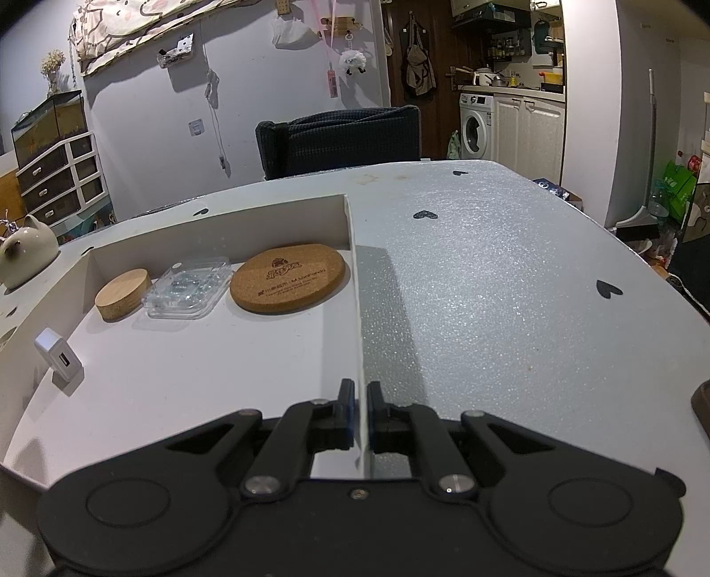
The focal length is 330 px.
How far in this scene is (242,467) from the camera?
66mm

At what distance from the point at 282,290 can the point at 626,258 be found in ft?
1.09

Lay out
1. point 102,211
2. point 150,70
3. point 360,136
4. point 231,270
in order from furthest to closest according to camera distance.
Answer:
point 102,211, point 150,70, point 360,136, point 231,270

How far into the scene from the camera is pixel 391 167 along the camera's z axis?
53.3 cm

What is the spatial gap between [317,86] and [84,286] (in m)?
0.97

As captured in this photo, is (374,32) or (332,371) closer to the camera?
(332,371)

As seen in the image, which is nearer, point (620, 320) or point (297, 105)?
point (620, 320)

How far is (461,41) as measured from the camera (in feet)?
7.57

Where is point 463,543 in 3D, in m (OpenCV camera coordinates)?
(0.016, 0.037, 0.040)

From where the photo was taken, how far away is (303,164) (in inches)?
26.30

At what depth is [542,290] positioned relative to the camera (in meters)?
0.23

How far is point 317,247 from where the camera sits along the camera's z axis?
291mm

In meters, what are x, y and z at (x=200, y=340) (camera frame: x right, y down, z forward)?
(-0.117, 0.023, 0.218)

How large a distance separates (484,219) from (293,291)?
0.23 metres

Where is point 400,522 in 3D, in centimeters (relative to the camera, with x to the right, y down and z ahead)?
(0.6, 3.5, 4.6)

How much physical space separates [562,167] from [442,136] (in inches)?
65.57

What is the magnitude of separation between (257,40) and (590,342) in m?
1.20

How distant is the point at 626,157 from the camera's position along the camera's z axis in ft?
3.38

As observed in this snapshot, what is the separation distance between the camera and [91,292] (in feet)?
0.94

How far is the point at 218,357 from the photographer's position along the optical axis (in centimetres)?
20.2

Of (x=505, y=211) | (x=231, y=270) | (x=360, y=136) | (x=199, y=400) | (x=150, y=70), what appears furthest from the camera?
(x=150, y=70)

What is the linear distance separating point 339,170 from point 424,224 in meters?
0.29
